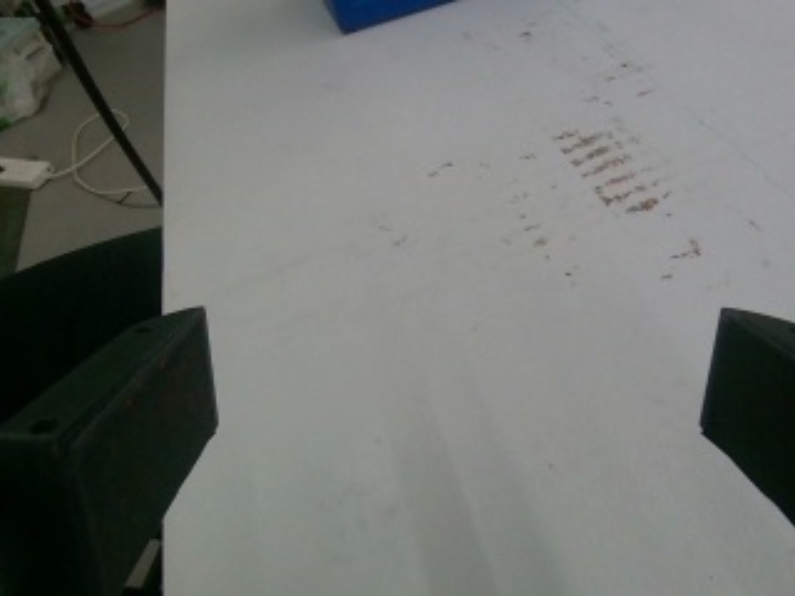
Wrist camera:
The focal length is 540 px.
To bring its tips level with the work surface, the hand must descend 10.2 cm.
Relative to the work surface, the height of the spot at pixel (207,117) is 0.0 cm.
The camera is 19.5 cm above the work surface.
